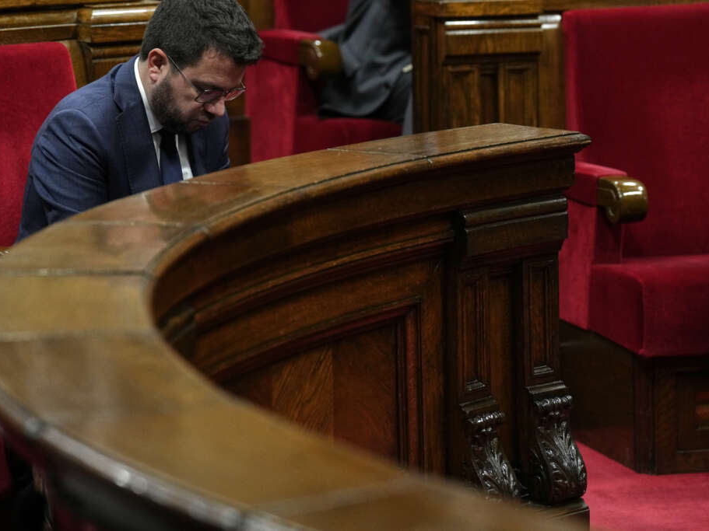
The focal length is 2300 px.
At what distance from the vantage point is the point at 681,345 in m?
5.20

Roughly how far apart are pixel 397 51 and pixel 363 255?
499cm

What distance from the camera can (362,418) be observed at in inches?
134

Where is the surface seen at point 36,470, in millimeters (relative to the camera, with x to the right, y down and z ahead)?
(-349, 225, 2519)

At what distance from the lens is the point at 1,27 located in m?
5.19

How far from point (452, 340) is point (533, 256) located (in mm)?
296

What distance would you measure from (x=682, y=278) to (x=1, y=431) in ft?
12.4

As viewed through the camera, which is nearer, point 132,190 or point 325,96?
point 132,190

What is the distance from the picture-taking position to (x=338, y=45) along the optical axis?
328 inches

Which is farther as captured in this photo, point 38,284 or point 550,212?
point 550,212

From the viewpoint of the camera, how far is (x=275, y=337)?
2973mm

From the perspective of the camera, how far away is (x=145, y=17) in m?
5.41

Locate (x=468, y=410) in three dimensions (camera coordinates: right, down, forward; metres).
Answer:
(0.18, 0.23, 3.69)

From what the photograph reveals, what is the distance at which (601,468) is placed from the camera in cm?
548

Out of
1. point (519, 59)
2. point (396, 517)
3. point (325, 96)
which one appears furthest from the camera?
point (325, 96)

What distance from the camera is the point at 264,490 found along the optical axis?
1271 mm

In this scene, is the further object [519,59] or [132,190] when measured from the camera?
[519,59]

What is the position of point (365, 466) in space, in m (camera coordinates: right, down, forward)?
(0.01, 0.12, 1.34)

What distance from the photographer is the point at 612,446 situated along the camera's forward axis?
560cm

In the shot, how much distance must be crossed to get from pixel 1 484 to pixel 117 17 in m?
2.13

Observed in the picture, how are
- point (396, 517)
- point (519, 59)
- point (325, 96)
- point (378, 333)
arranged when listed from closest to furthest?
point (396, 517)
point (378, 333)
point (519, 59)
point (325, 96)

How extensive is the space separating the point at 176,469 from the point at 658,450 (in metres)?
4.20

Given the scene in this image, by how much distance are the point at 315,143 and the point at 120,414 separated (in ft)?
21.7
